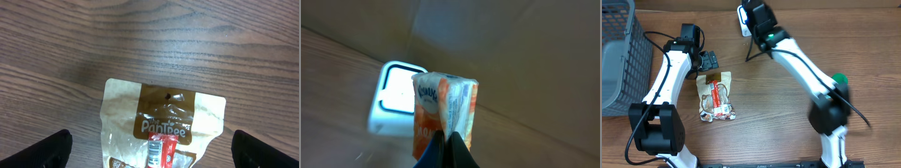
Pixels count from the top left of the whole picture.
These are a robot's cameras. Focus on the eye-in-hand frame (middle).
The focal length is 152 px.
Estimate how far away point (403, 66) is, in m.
0.28
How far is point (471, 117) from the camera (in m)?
0.11
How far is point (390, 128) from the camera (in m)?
0.27
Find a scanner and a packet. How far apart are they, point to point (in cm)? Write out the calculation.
Scanner: at (397, 97), depth: about 26.1 cm
Packet: at (443, 109), depth: about 8.8 cm
Gap in the image plane: about 8.7 cm
Depth gap = 26.1 - 8.8 = 17.3 cm
Total distance = sqrt(gap in the image plane^2 + depth gap^2) = sqrt(8.7^2 + 17.3^2) = 19.4 cm
